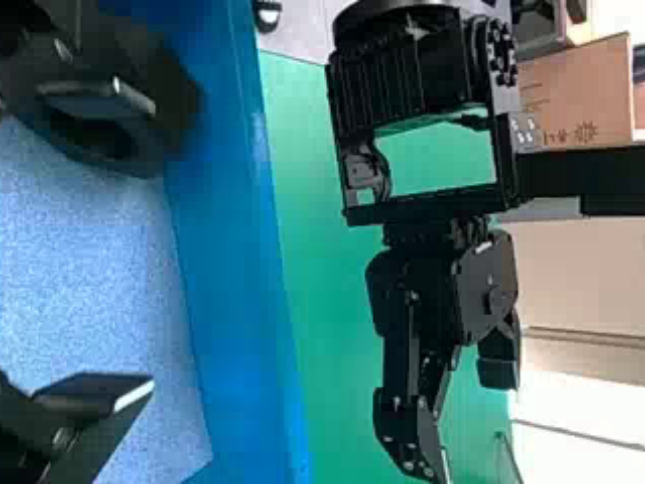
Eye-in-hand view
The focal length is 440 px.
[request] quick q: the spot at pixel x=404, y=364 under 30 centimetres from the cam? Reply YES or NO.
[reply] YES
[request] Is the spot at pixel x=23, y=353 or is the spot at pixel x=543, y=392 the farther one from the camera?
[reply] I'd go with the spot at pixel x=543, y=392.
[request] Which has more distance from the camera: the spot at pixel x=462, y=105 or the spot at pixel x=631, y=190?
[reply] The spot at pixel x=462, y=105 is farther.
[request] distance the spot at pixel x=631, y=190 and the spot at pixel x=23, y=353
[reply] It comes to 33.3 centimetres.
